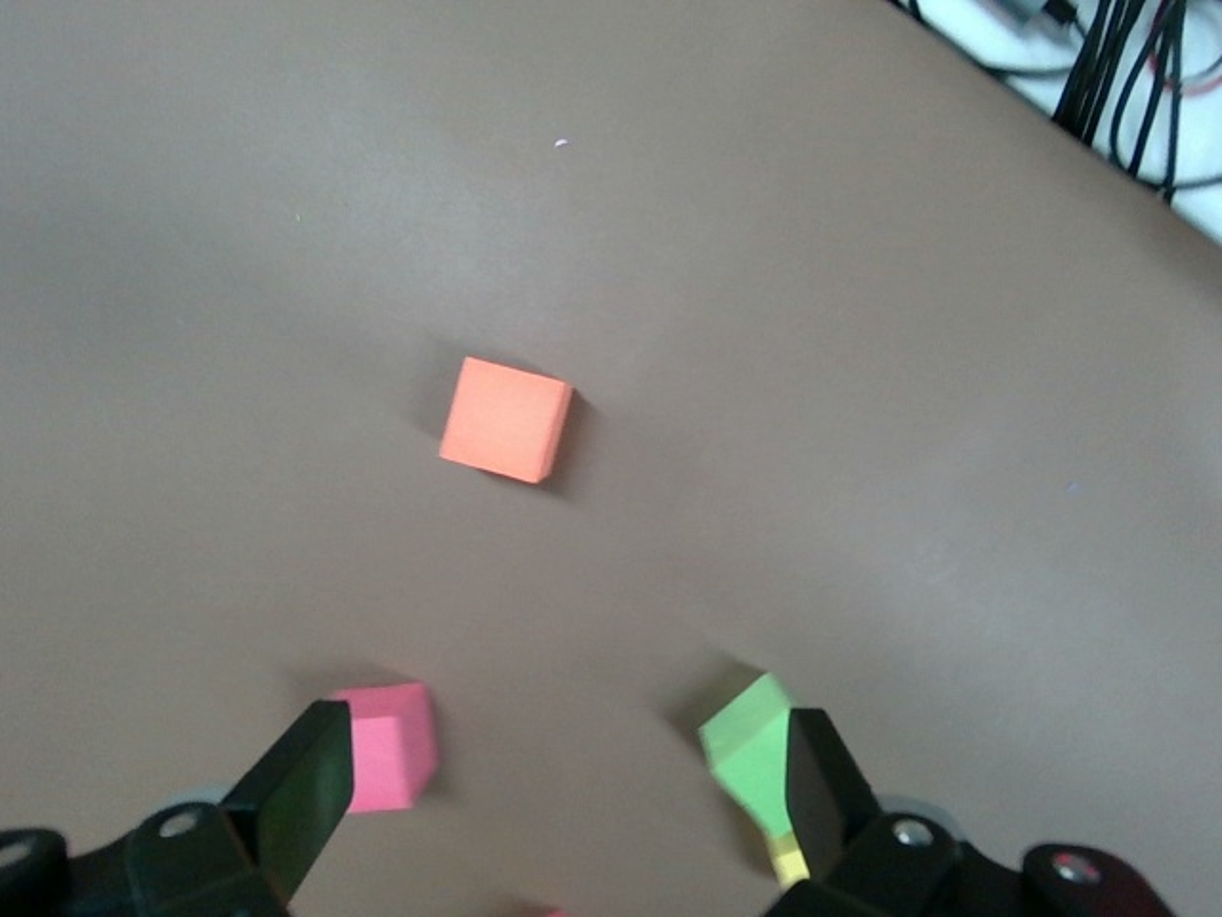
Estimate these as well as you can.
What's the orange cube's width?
6 cm

